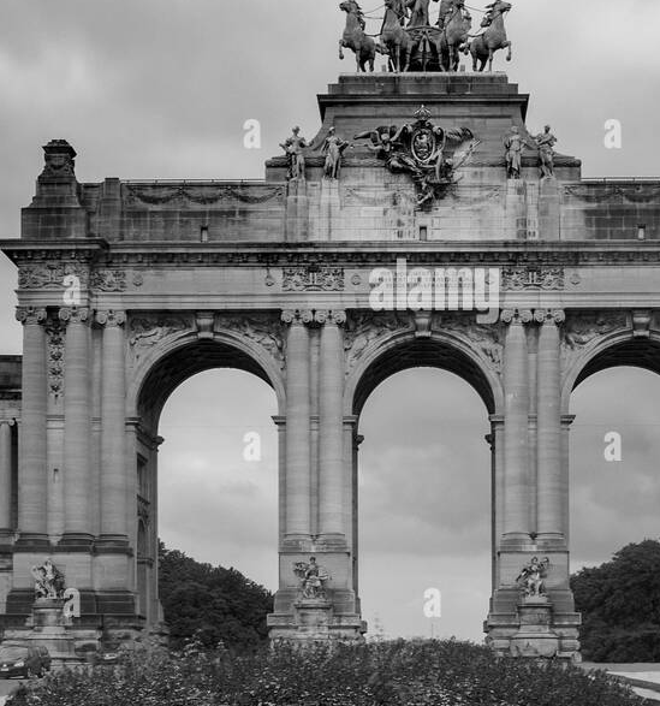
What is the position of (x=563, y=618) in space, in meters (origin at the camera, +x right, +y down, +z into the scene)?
(11.05, 12.62, 77.24)

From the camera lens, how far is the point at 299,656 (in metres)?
26.1

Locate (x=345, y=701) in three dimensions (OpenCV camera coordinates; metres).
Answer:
(0.24, 5.07, 23.89)

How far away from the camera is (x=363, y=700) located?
2386 centimetres

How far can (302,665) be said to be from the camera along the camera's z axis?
82.8ft

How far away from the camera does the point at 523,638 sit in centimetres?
7438

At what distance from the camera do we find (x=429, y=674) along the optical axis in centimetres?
2561

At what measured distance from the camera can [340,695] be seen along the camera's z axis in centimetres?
2402

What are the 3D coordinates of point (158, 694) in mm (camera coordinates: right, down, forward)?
(-2608, 5223, 25294)

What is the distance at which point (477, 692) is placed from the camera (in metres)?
24.5

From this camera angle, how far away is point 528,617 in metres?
74.5

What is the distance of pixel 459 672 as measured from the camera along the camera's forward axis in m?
25.6
